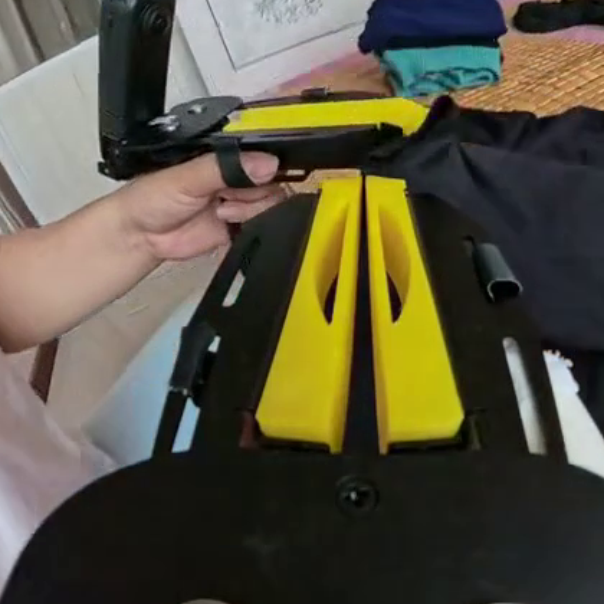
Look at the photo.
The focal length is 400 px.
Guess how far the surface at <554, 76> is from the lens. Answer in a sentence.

The distance between the lens and the surface at <554, 76> is 65.1 centimeters.

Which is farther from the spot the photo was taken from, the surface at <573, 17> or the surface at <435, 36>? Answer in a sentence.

Of the surface at <573, 17> and the surface at <435, 36>, the more distant from the viewpoint is the surface at <573, 17>.

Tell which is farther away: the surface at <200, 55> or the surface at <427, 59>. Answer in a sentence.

In this photo, of the surface at <200, 55> and the surface at <427, 59>, the more distant one is the surface at <200, 55>.

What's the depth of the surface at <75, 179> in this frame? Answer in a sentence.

From where the picture was taken, the surface at <75, 179> is about 142.0 centimeters away.

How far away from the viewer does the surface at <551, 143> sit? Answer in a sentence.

Along the camera's viewing axis, the surface at <551, 143> is 50.2 centimeters out.

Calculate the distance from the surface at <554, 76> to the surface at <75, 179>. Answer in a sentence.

The surface at <554, 76> and the surface at <75, 179> are 163.6 centimeters apart.

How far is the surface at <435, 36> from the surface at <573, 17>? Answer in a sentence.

Measured point to point, the surface at <435, 36> and the surface at <573, 17> are 62.6 centimeters apart.

